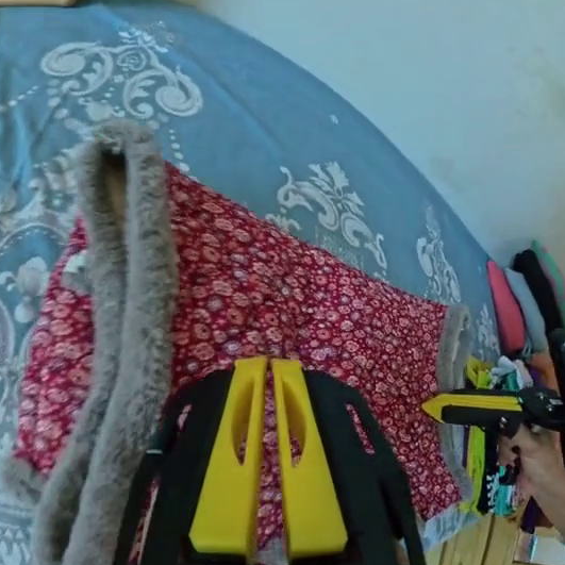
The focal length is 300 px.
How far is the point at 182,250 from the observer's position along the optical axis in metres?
0.19

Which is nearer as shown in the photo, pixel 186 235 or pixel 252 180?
pixel 186 235

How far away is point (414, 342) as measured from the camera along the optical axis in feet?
1.10

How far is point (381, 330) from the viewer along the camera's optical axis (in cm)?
30.5

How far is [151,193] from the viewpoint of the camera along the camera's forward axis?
161 millimetres

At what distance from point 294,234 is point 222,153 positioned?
120 millimetres

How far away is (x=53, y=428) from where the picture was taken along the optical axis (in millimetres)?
127

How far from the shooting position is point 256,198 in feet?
1.07

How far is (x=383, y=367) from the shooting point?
28.8 centimetres

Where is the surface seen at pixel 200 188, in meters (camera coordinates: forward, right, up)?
(0.227, -0.061, 0.074)

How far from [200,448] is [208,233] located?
0.542 feet

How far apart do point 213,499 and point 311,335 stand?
196 millimetres

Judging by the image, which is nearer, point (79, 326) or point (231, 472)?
point (231, 472)

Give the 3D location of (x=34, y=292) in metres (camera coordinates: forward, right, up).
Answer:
(0.175, -0.178, 0.006)

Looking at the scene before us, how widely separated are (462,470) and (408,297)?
0.26 m

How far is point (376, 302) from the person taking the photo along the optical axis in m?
0.32

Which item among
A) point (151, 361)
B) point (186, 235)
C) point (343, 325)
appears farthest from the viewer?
point (343, 325)

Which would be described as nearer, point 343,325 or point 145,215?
point 145,215

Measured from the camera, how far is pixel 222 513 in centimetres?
5.4

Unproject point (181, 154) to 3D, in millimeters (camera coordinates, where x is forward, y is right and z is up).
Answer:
(289, -98, 134)

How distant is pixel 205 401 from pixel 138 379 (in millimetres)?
64

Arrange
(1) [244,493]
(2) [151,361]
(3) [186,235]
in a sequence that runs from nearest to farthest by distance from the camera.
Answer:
(1) [244,493]
(2) [151,361]
(3) [186,235]

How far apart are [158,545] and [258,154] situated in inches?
14.71
